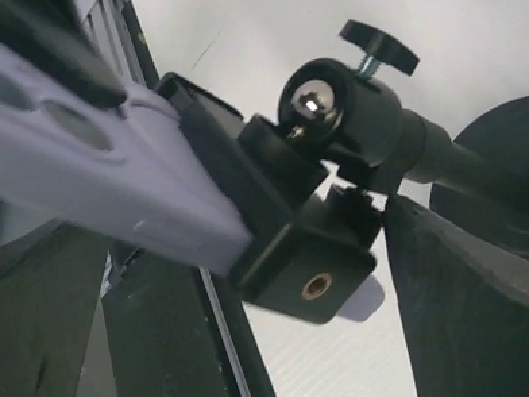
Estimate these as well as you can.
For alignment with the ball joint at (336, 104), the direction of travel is right.
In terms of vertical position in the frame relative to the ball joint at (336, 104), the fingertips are further down.
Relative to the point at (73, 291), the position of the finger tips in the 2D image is higher.
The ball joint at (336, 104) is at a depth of 0.14 metres.
